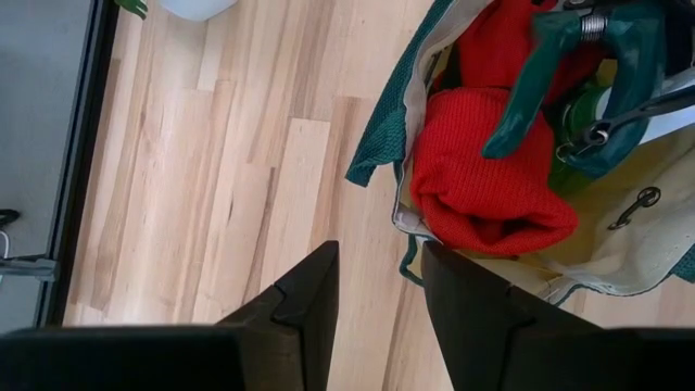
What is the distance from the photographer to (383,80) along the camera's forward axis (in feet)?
1.044

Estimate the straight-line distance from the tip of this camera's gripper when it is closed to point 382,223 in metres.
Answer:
0.204

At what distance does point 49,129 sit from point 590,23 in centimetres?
54.1

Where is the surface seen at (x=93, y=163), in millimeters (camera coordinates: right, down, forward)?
(-304, -43, 413)

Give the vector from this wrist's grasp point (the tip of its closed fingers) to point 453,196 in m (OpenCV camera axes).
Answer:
(0.024, -0.020, 0.006)

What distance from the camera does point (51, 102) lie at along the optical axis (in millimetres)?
422

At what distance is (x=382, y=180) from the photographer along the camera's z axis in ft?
1.032

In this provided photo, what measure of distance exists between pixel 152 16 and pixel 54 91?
0.155 m

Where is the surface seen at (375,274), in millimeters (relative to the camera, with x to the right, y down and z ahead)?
(22, 66, 313)

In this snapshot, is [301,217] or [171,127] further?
[171,127]

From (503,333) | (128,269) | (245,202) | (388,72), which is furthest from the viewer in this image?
(128,269)

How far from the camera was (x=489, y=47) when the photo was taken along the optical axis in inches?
4.73

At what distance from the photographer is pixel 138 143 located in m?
0.395

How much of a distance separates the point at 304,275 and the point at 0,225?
551 millimetres

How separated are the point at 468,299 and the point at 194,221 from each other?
35.2 cm

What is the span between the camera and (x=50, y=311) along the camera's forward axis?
0.403 meters

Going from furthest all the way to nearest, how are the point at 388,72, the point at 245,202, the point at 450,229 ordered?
the point at 245,202 > the point at 388,72 > the point at 450,229

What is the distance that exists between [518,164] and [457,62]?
1.75 inches

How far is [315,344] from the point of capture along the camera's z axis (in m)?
0.073

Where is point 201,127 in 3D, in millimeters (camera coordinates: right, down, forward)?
(-158, -76, 372)

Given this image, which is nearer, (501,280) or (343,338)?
(501,280)

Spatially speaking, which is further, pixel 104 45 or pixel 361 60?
pixel 104 45

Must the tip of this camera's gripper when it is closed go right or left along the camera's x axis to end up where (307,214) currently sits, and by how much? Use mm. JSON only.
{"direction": "left", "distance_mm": 50}

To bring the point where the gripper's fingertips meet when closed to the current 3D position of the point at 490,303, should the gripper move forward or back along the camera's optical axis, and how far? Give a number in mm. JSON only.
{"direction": "back", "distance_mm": 44}

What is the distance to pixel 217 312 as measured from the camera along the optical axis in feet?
1.167

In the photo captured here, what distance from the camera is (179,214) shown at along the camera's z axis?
0.375 m

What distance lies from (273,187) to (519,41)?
0.268 meters
